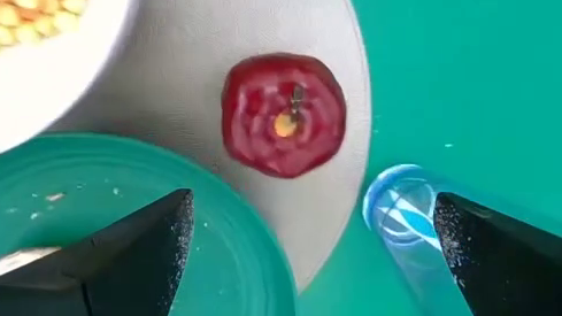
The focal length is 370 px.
So how far away from us is the small red fruit located at (286, 116) in this picture?
About 153 mm.
Range to the surface at (366, 195)?
About 255 mm.
which of the surface at (510, 97) and the surface at (14, 37) does the camera see from farther away
The surface at (510, 97).
What's the range from the camera to the surface at (148, 168)?
About 217 mm.
So is the surface at (129, 72) further from the camera than 360 mm, would you say? Write 1 for yes and 0 for no.
0
Now find how far the small red fruit located at (286, 116) is from the surface at (129, 72).
About 116 mm.
